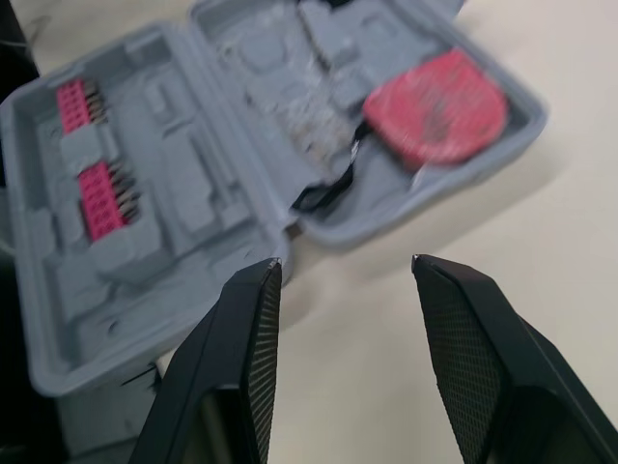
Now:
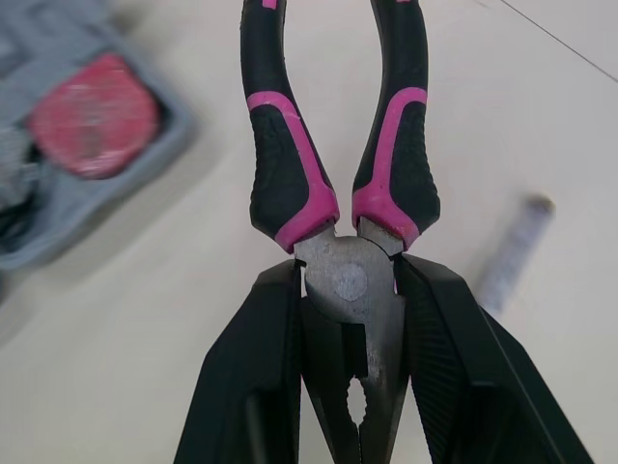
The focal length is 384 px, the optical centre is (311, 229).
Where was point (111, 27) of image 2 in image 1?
[451, 31]
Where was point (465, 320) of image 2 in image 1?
on the gripper
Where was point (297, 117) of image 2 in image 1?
moved
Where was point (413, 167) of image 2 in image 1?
moved
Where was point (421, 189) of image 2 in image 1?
moved
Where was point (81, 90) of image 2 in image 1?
[421, 81]
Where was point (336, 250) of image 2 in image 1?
moved
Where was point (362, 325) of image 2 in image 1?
moved
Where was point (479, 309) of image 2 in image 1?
on the gripper
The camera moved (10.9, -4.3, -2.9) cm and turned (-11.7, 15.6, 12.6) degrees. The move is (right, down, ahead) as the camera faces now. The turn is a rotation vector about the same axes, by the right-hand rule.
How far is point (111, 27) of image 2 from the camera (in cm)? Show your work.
Same point in image 1: (451, 31)
Lens distortion: small
Corrected for the turn = (451, 31) rotated by (11.7, -15.6, -12.6) degrees = (294, -86)
Parallax in x = 294 - 111 = 183 px
Pixels from centre = 294 - 311 = -17 px
Depth = (focal length × move right - pixels from centre × move ahead) / parallax = (384 × 10.9 - (-17) × (-2.9)) / 183 = (4185.6 - 49.3) / 183 = 4136.3 / 183 = 22.6 cm
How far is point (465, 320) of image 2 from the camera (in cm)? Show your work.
Same point in image 1: it moves with the camera, so can't triangulate
Estimated depth ≈ 6.5 cm
